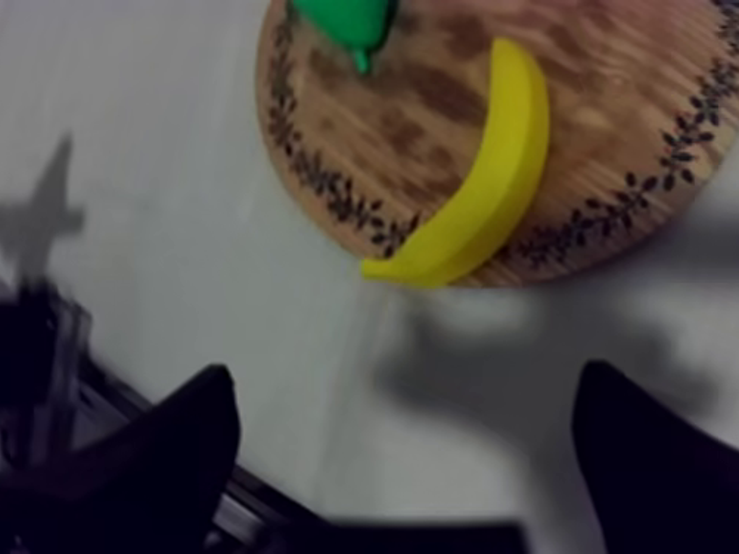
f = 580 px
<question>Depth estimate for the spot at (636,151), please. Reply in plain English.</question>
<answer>The distance between the lens and the spot at (636,151) is 25 cm.</answer>
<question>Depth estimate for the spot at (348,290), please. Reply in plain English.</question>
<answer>The distance between the lens and the spot at (348,290) is 33 cm.</answer>
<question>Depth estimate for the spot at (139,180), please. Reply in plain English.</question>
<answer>The distance between the lens and the spot at (139,180) is 42 cm.</answer>
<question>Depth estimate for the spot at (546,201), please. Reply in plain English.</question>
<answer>The distance between the lens and the spot at (546,201) is 27 cm.</answer>
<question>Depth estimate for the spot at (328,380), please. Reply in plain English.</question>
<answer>The distance between the lens and the spot at (328,380) is 33 cm.</answer>
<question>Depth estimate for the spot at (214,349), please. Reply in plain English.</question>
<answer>The distance between the lens and the spot at (214,349) is 37 cm.</answer>
